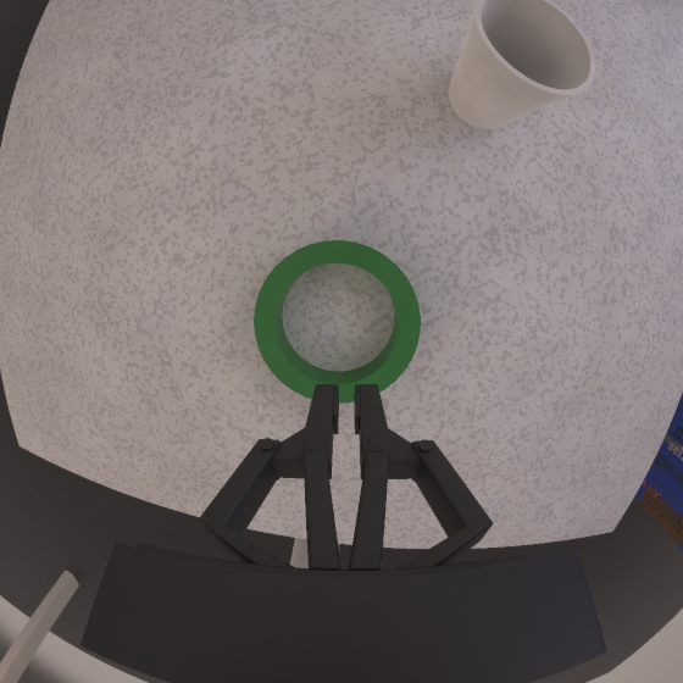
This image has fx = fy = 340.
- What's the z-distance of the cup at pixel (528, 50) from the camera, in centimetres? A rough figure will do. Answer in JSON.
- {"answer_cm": 13}
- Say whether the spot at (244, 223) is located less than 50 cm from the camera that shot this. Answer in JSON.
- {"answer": true}
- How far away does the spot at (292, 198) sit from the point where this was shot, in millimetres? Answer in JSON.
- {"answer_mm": 209}
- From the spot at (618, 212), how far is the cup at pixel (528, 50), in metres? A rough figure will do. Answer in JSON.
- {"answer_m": 0.15}
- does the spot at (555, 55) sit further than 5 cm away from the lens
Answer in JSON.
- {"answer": true}
